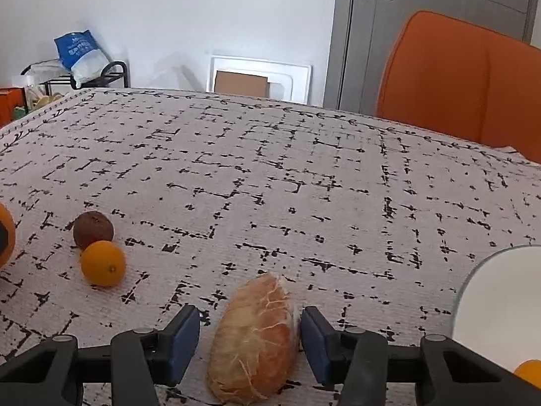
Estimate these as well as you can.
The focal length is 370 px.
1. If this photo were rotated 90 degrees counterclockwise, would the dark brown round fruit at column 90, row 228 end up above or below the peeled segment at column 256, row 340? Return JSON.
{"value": "below"}
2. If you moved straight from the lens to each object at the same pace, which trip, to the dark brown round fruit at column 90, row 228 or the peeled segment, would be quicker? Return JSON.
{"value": "the peeled segment"}
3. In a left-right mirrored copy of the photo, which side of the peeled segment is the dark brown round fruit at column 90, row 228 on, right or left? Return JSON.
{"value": "right"}
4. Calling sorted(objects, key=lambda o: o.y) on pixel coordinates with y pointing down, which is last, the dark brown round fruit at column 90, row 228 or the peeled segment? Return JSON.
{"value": "the peeled segment"}
